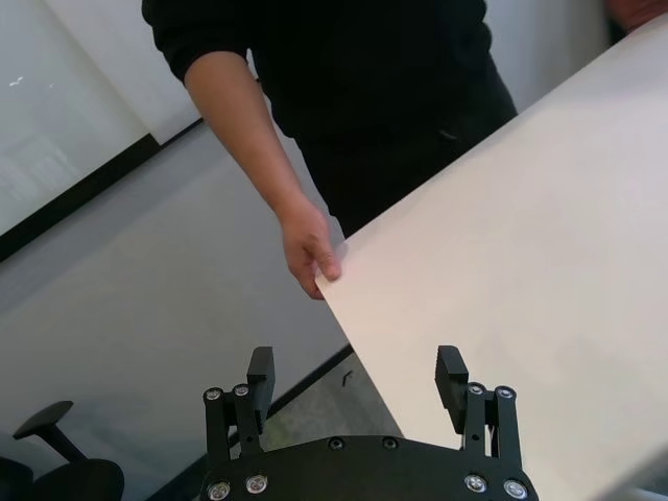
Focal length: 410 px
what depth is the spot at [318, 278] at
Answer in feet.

1.6 feet

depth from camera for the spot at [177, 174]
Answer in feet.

4.0 feet

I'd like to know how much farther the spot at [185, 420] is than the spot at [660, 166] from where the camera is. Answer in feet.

3.8 feet

